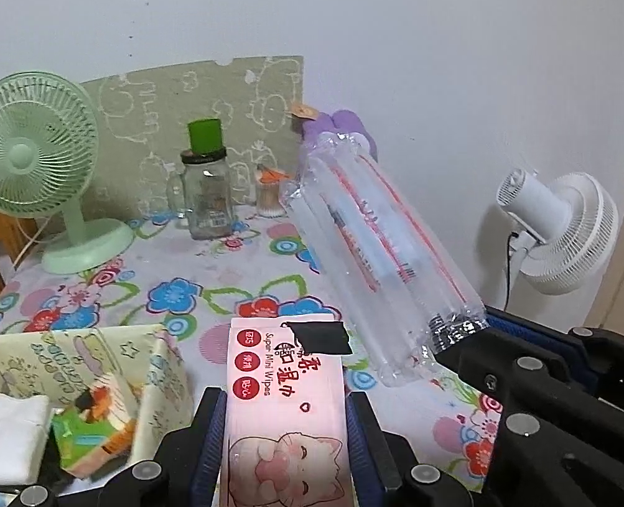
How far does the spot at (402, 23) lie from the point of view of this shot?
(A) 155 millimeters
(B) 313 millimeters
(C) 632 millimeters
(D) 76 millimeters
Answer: C
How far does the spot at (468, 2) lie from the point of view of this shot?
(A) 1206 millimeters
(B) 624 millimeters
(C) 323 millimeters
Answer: B
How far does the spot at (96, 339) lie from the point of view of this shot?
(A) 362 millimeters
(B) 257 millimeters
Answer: B
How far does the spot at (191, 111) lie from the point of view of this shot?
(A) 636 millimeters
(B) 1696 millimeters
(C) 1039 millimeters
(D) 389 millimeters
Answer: A
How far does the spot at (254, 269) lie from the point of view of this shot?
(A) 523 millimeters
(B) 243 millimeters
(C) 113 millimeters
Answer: A
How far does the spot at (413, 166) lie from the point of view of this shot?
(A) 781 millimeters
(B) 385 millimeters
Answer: A
